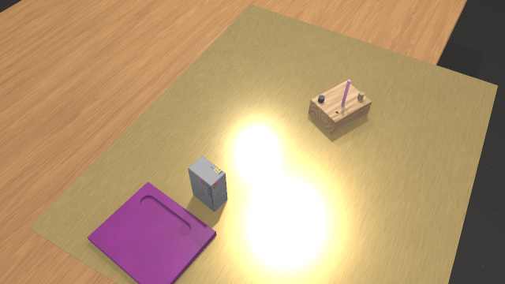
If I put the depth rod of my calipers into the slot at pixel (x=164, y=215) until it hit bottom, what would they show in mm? 4
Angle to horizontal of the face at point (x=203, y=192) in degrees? 90
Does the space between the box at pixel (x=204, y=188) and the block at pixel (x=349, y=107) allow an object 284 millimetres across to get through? No
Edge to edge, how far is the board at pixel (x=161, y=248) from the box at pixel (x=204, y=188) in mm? 21
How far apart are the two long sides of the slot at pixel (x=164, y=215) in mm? 19
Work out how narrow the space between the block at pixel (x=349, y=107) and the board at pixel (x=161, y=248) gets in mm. 213
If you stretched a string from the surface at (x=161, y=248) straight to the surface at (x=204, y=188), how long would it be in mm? 81
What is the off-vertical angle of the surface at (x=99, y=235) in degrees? 90
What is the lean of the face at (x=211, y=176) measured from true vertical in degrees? 90
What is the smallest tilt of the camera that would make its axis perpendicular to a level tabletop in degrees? 38
